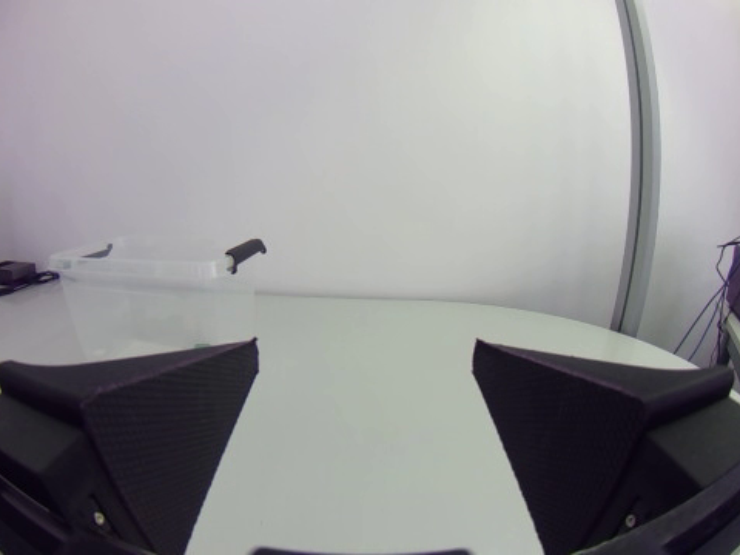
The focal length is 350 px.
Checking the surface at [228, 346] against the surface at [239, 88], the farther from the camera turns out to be the surface at [239, 88].
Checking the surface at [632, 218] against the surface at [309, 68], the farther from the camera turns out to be the surface at [309, 68].
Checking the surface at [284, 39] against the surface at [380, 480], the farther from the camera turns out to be the surface at [284, 39].
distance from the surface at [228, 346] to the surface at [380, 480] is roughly 26.4 centimetres
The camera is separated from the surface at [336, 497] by 26.1 centimetres.
